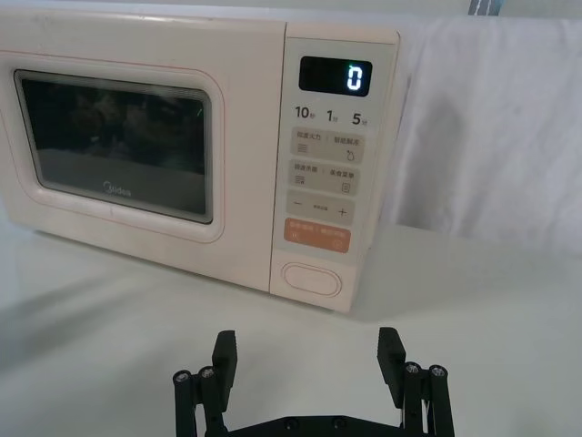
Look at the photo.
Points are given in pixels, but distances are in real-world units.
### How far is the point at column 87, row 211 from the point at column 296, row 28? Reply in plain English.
The vector from the point at column 87, row 211 to the point at column 296, row 28 has a length of 0.294 m.

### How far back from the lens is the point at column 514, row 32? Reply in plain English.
Looking through the camera, the point at column 514, row 32 is about 0.496 m away.

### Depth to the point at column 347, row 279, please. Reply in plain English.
The point at column 347, row 279 sits 0.322 m from the camera.

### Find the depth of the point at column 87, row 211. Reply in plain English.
The point at column 87, row 211 is at a depth of 0.391 m.

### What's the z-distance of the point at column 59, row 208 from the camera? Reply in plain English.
Measured from the camera, the point at column 59, row 208 is 0.402 m away.

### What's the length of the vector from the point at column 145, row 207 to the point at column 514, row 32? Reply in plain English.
The distance separating the point at column 145, row 207 and the point at column 514, row 32 is roughly 0.540 m.

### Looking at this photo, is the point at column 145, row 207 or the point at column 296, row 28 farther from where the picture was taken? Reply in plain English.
As for the point at column 145, row 207 and the point at column 296, row 28, the farther away is the point at column 145, row 207.

